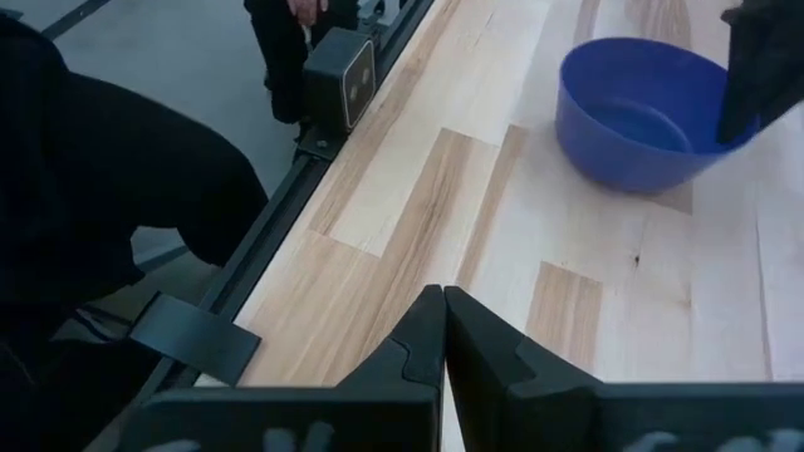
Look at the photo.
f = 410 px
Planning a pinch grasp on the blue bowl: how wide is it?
115 millimeters
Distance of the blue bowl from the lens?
298 millimeters
